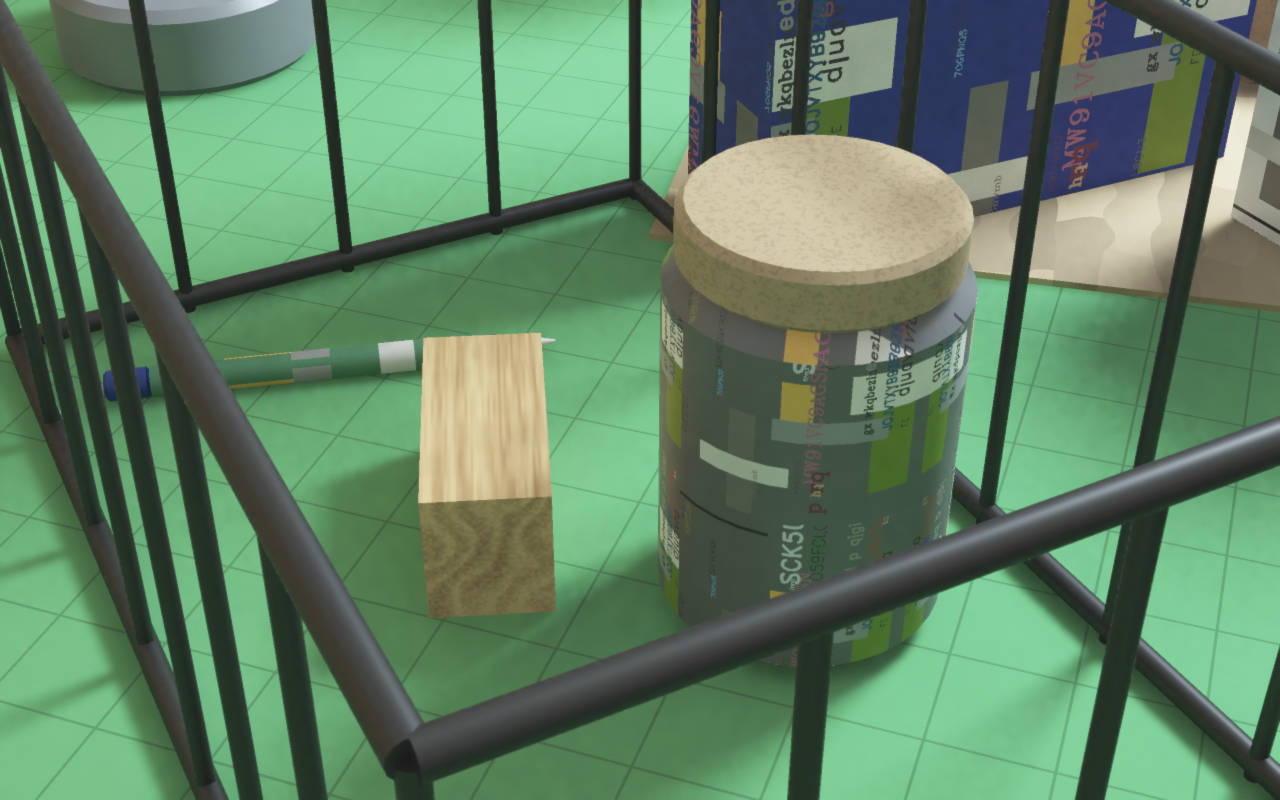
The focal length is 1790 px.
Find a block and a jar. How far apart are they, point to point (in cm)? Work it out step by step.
Block: at (485, 477), depth ≈ 43.3 cm
Jar: at (809, 374), depth ≈ 37.5 cm
Difference across the image ≈ 7.7 cm
Depth difference = 43.3 - 37.5 = 5.8 cm
Distance = √(difference across the image² + depth difference²) = √(7.7² + 5.8²) = 9.6 cm
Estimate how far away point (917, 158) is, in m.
0.406
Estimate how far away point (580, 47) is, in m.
0.724
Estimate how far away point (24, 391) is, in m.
0.526
